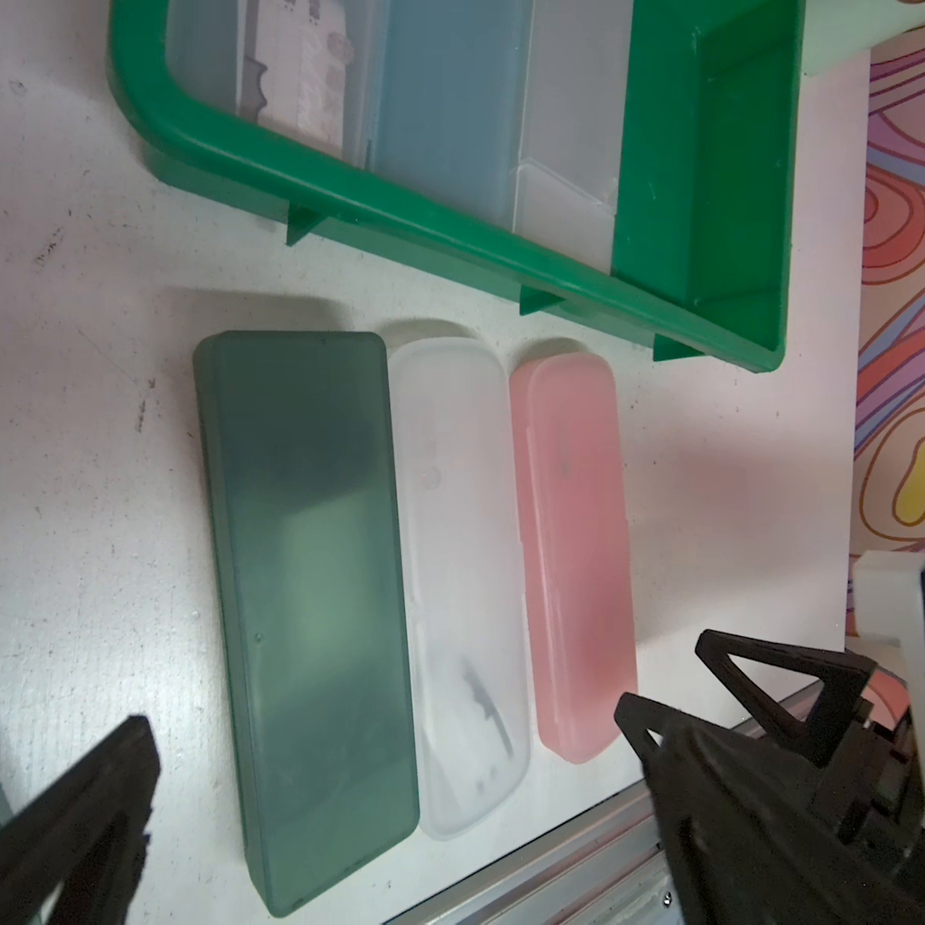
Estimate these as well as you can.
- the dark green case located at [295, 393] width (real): 7cm
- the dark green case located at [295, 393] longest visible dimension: 19cm
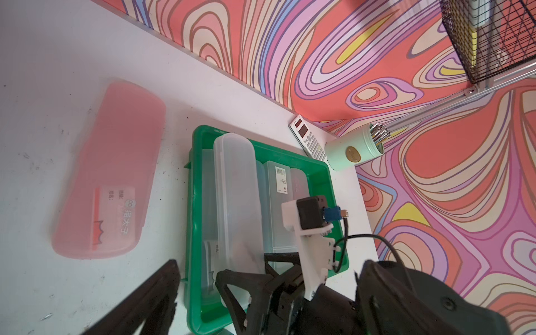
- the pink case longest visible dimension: 22cm
